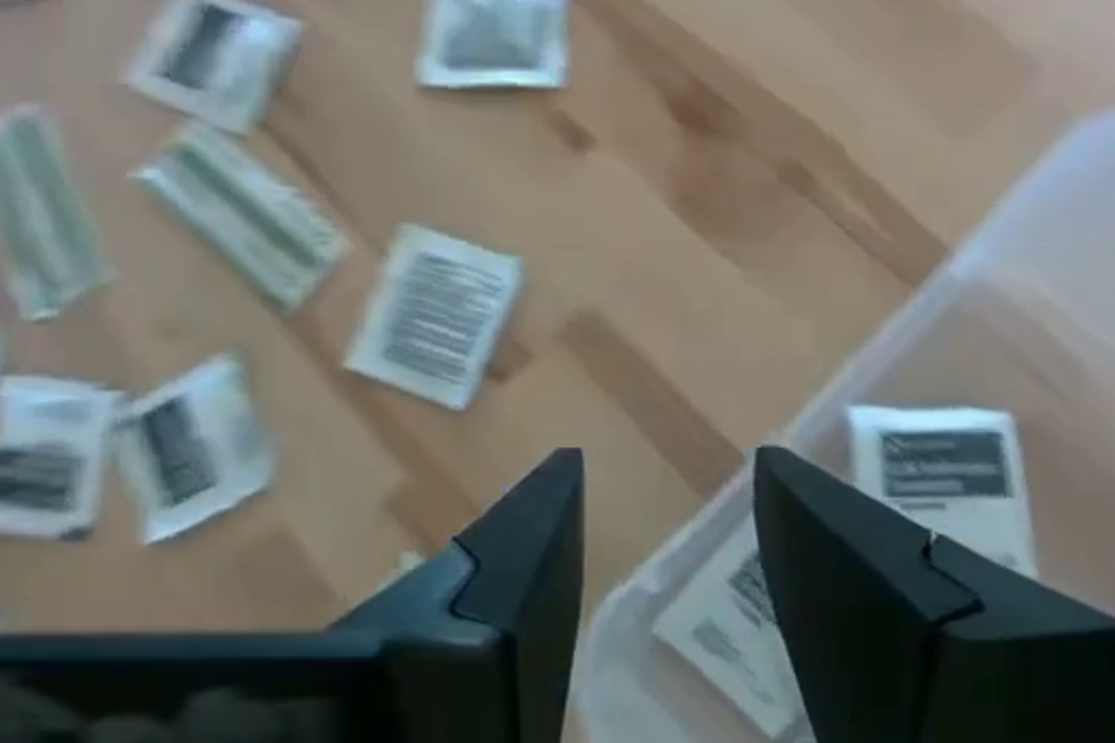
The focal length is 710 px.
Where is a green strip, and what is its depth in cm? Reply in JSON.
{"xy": [190, 159], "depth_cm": 27.5}
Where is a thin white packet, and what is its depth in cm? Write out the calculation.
Pixel: (29, 489)
Endpoints: (19, 534), (49, 378)
Apparent size = √((49 - 19)² + (534 - 378)²) = 159 px
Physical size ≈ 5.7 cm
Depth = focal length · physical size / apparent size = 710 · 5.7 / 159 = 25.5 cm
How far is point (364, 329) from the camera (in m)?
0.253
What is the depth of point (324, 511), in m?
0.244
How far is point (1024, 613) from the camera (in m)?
0.060
